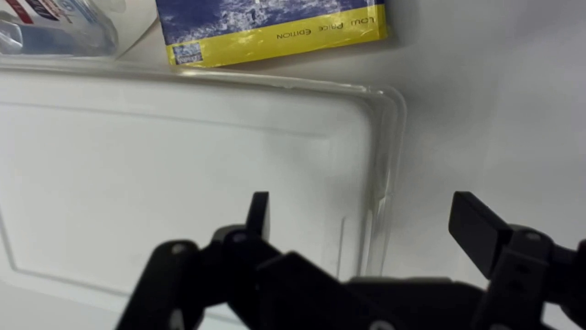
In this image, which is closer: the bottle at (78, 34) or the point at (107, 167)?
(A) the bottle at (78, 34)
(B) the point at (107, 167)
Answer:
(B) the point at (107, 167)
Depth to the blue-and-yellow book at (275, 33), please.
(A) 18 centimeters
(B) 26 centimeters
(C) 13 centimeters
(D) 9 centimeters
Answer:
(B) 26 centimeters
how far the bottle at (78, 34) from the white lid at (182, 169)
(A) 29 centimeters
(B) 19 centimeters
(C) 8 centimeters
(D) 12 centimeters
Answer:
(B) 19 centimeters
camera distance: the white lid at (182, 169) less than the desk at (499, 124)?
(A) No
(B) Yes
Answer:
(B) Yes
Report the depth value at the point at (203, 80).
(A) 10 centimeters
(B) 20 centimeters
Answer:
(B) 20 centimeters
Distance from camera to the point at (359, 203): does it exceed 8 centimeters?
(A) No
(B) Yes
Answer:
(B) Yes
Could you estimate how far the point at (192, 227) is from the camera?
(A) 11 centimeters
(B) 24 centimeters
Answer:
(B) 24 centimeters
Roughly how much farther back than the point at (532, 233) is the point at (309, 131)?
(A) 4 centimeters
(B) 7 centimeters
Answer:
(B) 7 centimeters
